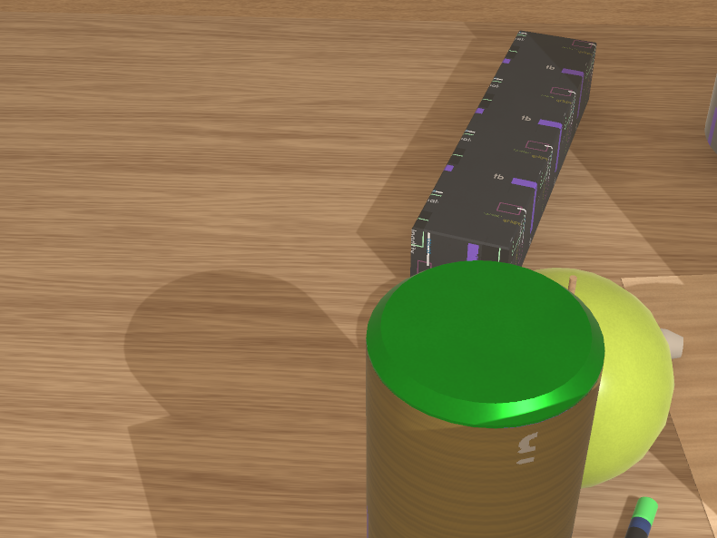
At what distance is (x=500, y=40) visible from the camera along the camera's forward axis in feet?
2.26

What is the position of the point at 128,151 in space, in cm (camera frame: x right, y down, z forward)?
(-12.2, -6.2, 59.6)

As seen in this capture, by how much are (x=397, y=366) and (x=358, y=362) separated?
176mm

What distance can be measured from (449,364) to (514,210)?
0.20 metres

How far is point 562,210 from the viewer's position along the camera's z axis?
0.55m

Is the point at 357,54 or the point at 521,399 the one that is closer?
the point at 521,399

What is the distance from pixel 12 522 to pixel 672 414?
257mm

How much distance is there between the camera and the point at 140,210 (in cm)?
55.6

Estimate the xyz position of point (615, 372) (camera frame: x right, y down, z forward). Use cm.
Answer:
(8.6, 3.5, 37.4)

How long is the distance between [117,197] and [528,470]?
0.33 meters

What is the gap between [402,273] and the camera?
1.695 ft

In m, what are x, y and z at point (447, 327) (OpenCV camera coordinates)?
(0.025, 0.016, 0.308)

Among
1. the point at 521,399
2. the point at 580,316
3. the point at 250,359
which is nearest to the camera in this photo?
the point at 521,399

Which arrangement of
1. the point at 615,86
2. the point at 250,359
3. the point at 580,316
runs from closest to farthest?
the point at 580,316, the point at 250,359, the point at 615,86

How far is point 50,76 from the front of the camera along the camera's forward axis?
2.159 ft

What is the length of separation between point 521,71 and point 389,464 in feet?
1.06

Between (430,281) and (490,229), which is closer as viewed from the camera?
(430,281)

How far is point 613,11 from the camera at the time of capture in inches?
108.29

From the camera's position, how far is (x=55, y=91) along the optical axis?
645 millimetres

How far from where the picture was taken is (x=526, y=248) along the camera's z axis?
522 mm

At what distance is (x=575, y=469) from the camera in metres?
0.32

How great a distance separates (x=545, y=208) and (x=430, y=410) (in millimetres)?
282
